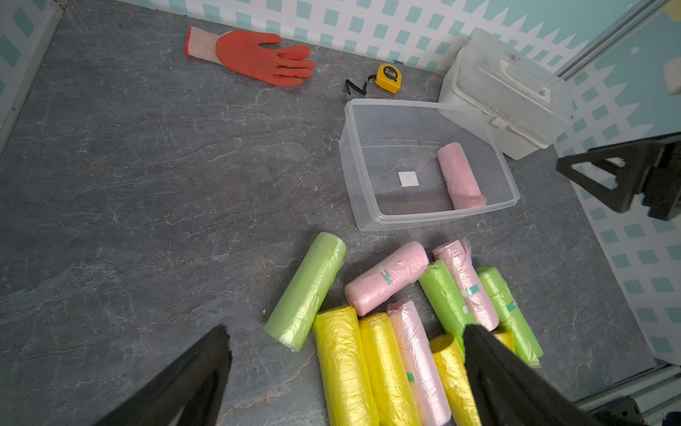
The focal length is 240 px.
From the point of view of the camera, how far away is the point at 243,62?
1.441ft

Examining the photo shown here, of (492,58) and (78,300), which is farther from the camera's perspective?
(492,58)

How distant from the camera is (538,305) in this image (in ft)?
1.52

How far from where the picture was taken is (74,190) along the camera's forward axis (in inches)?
11.92

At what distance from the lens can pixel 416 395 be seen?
308mm

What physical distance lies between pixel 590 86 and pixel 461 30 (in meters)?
0.44

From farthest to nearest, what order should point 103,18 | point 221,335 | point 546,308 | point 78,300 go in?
1. point 546,308
2. point 103,18
3. point 78,300
4. point 221,335

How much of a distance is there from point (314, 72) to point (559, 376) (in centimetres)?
71.1

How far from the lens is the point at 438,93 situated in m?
0.61

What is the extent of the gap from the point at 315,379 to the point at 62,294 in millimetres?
306

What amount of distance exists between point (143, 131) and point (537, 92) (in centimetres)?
73.8

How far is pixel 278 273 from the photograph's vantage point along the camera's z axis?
34.3 cm

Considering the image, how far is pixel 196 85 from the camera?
40.8cm

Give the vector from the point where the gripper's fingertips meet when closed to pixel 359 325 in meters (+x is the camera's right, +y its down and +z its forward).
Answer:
(0.022, 0.099, 0.226)

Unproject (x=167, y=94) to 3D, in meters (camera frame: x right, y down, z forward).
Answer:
(-0.287, -0.170, 0.385)

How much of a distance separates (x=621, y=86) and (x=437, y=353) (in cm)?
82.9

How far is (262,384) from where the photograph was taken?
0.29 meters

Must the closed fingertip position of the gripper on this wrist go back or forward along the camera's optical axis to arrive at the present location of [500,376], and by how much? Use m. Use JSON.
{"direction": "back", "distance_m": 0.023}

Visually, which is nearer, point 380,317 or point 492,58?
point 380,317

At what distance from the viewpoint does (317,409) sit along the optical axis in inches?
11.77

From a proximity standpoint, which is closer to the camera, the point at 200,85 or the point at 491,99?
the point at 200,85

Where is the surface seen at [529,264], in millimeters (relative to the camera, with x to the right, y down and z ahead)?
(387, 113, 495)

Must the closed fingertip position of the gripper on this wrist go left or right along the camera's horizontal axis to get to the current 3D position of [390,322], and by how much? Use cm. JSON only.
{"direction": "right", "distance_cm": 6.5}

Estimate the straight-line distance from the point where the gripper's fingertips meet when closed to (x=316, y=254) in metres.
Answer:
0.24

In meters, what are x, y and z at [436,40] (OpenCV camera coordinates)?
(0.236, -0.394, 0.603)

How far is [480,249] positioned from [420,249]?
17.8cm

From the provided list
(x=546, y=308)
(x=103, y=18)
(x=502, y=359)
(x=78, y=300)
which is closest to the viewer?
(x=502, y=359)
